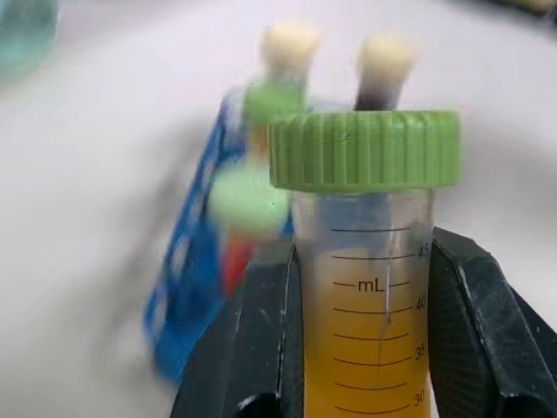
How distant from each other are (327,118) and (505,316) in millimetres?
38

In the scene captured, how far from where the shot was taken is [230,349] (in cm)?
6.6

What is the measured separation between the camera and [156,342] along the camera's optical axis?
0.800 ft

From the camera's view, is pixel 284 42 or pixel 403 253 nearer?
pixel 403 253

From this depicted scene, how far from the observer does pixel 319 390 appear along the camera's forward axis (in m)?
0.088

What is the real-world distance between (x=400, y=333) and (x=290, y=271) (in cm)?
2.2

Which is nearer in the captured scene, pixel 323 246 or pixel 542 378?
pixel 542 378

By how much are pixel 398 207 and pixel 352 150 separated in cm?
1.3

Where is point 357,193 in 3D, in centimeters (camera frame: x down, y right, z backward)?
(-0.2, 1.2, -7.5)

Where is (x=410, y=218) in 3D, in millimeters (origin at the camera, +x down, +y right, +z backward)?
(2, 22, -78)

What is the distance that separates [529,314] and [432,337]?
21 millimetres

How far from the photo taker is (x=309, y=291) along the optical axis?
0.087m

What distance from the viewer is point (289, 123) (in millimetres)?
77

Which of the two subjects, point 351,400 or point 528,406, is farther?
point 351,400

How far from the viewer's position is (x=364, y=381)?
0.084 metres

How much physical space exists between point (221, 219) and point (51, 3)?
40.0 cm

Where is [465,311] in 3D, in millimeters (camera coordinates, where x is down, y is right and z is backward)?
(15, 27, -68)

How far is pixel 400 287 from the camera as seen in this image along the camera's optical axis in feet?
0.264

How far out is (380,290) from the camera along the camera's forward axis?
0.263ft

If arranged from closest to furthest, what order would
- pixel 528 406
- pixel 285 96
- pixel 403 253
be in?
1. pixel 528 406
2. pixel 403 253
3. pixel 285 96

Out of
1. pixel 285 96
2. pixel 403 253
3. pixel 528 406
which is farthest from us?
pixel 285 96

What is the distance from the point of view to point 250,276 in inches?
3.21

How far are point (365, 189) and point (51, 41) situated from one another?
500 mm
